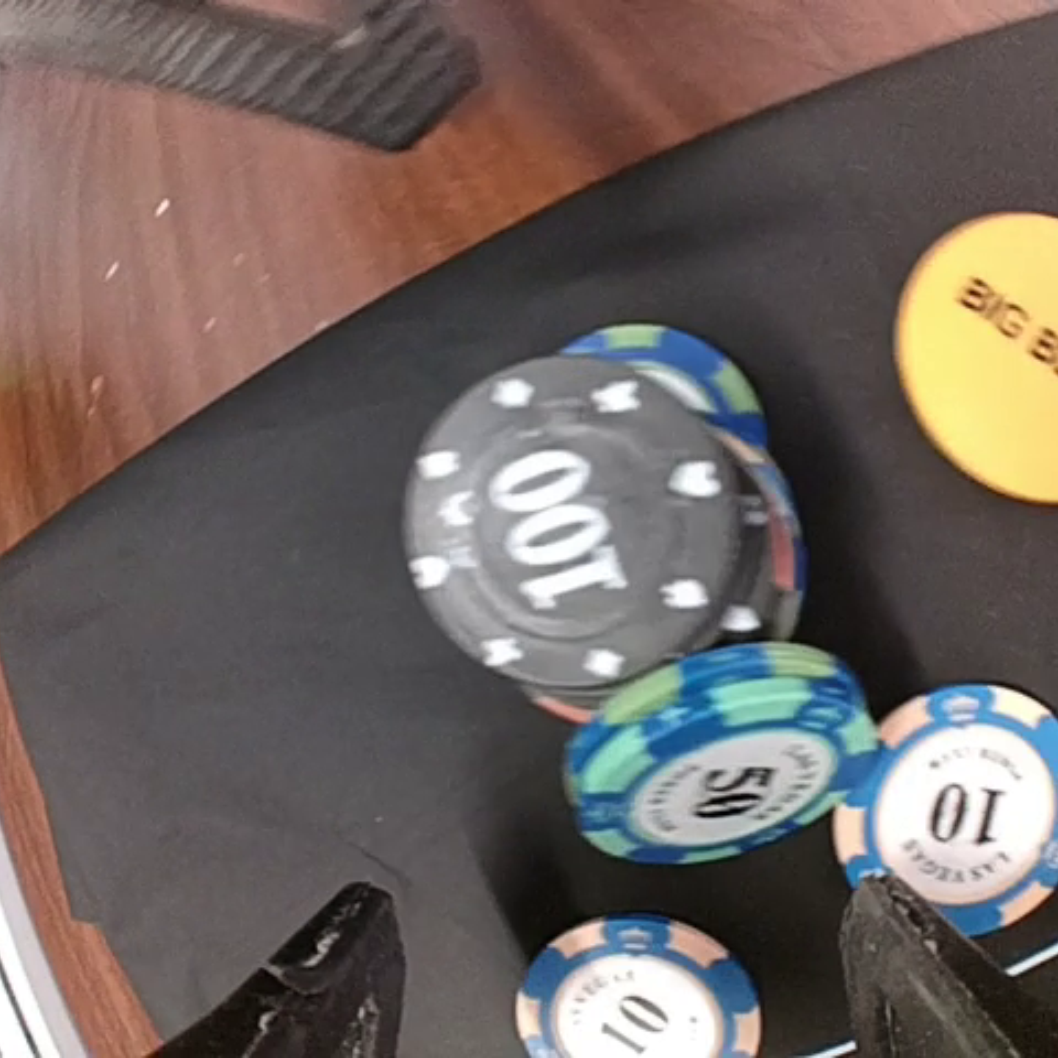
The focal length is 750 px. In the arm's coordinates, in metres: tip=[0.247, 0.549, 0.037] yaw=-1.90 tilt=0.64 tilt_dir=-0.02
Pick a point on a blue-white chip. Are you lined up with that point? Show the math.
Blue-white chip: at (627, 986)
Where the gripper would land if lowered straight down: (645, 891)
Gap right in the image ≈ -0.004 m
Gap up in the image ≈ -0.017 m
Image right, in the arm's axes = (cos(yaw), sin(yaw)) = (cos(-1.90), sin(-1.90)) = (-0.323, -0.946)
Image up, in the arm's axes = (-sin(yaw), cos(yaw)) = (0.946, -0.323)
Move = gap right × image right + gap up × image up = -0.004 × (-0.323, -0.946) + (-0.017) × (0.946, -0.323) = (-0.015, 0.009) m
New position = tip + move = (0.247, 0.549) + (-0.015, 0.009) = (0.232, 0.558) m
Length of the move = √((-0.015)² + 0.009²) = 0.017 m
Lined up (within 0.02 m)? 0.017 < 0.02, so yes
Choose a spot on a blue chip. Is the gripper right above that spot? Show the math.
Blue chip: at (735, 406)
Where the gripper would land if lowered straight down: (645, 891)
Gap right in the image ≈ 0.017 m
Gap up in the image ≈ 0.073 m
Image right, in the arm's axes = (cos(yaw), sin(yaw)) = (cos(-1.90), sin(-1.90)) = (-0.323, -0.946)
Image up, in the arm's axes = (-sin(yaw), cos(yaw)) = (0.946, -0.323)
Move = gap right × image right + gap up × image up = 0.017 × (-0.323, -0.946) + 0.073 × (0.946, -0.323) = (0.064, -0.040) m
New position = tip + move = (0.247, 0.549) + (0.064, -0.040) = (0.311, 0.509) m
Length of the move = √(0.064² + (-0.040)²) = 0.075 m
Lined up (within 0.02 m)? 0.075 ≥ 0.02, so no
